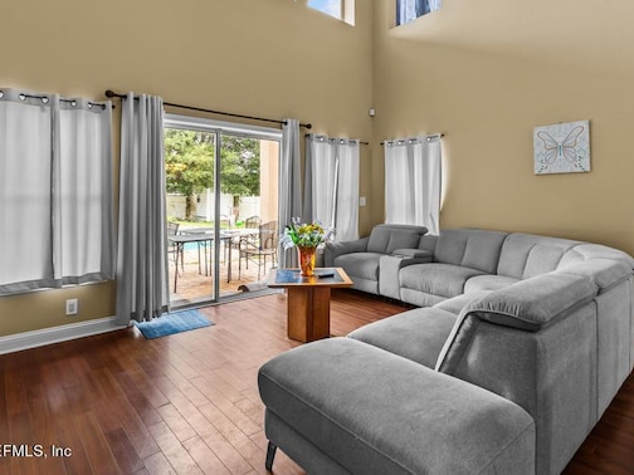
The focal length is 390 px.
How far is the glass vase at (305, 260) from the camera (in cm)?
369.1
